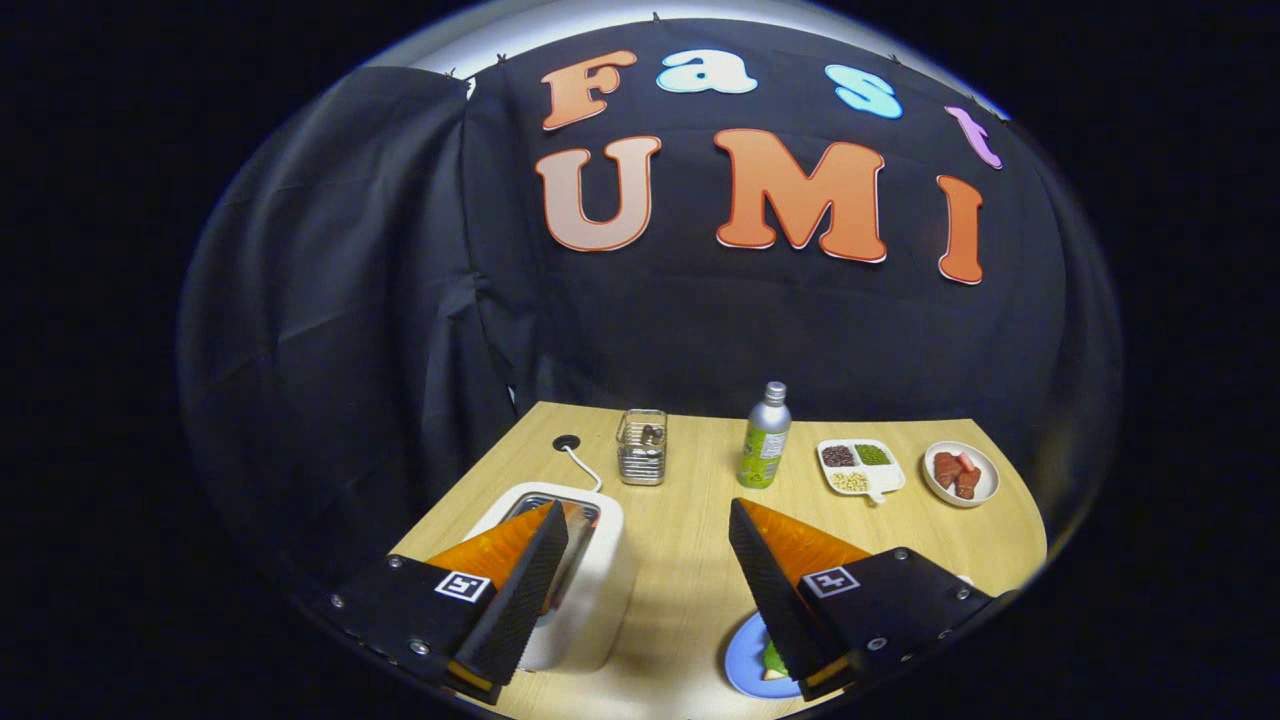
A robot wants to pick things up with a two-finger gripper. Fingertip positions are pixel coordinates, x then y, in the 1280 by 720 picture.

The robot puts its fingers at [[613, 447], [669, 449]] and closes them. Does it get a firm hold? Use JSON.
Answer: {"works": true}

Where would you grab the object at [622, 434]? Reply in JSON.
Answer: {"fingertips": [[615, 438], [670, 439]]}

